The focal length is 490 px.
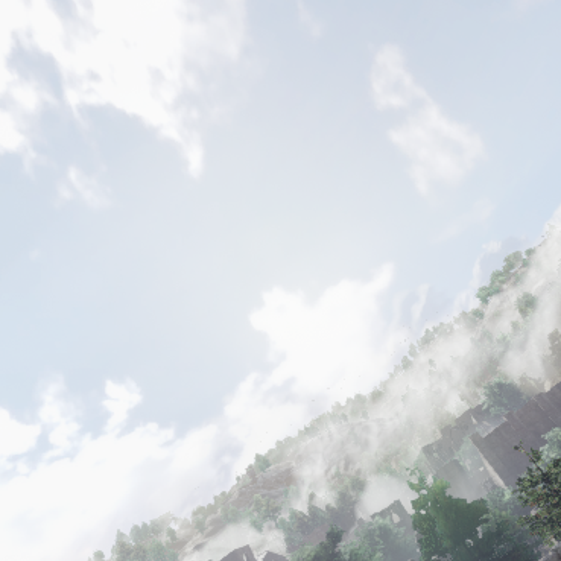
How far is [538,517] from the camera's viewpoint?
63.5ft

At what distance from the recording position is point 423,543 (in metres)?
27.8

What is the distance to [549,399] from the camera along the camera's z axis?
57780mm

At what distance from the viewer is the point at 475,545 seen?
27176 mm

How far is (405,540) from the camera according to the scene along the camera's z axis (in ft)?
212

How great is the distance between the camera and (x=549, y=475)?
19890mm

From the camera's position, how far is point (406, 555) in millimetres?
64353

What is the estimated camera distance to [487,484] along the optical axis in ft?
252

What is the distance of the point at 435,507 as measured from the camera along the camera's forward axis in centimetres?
2679
